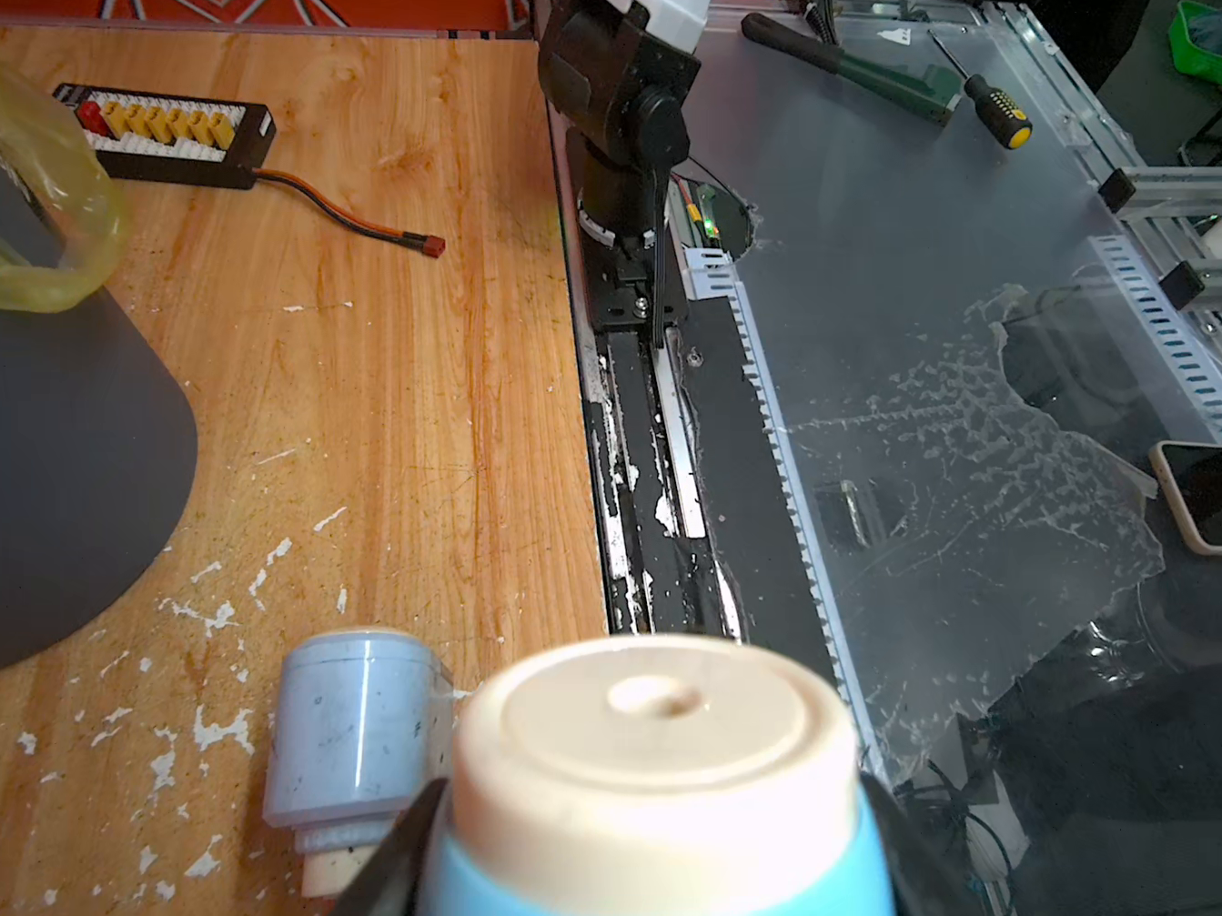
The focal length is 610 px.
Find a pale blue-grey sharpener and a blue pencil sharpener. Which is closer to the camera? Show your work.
Pale blue-grey sharpener: pixel (348, 738), depth ≈ 21.7 cm
Blue pencil sharpener: pixel (658, 842), depth ≈ 5.6 cm
Compare the depths: 5.6 < 21.7
Answer: blue pencil sharpener
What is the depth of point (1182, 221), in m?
0.569
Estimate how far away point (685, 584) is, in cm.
35.3
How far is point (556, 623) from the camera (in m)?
0.331
